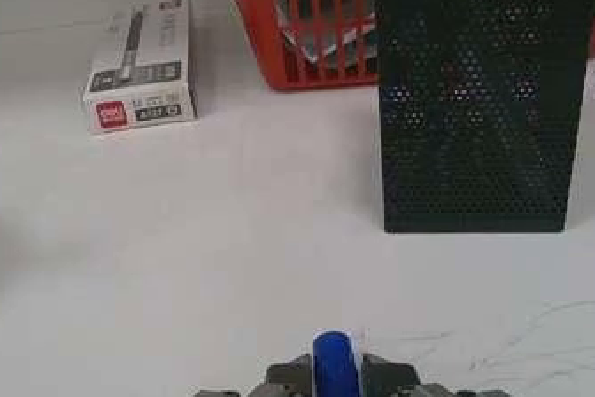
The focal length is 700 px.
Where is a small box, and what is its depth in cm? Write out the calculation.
Position in the image: (139, 85)
Opposite edges: (92, 71), (188, 57)
Size in pixels = √((188 − 92)² + (71 − 57)²) = 97 px
Physical size ≈ 5.5 cm
Distance = focal length × physical size / size in pixels = 700 × 5.5 / 97 = 39.7 cm
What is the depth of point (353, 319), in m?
0.246
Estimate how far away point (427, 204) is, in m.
0.271
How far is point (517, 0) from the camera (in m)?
0.221
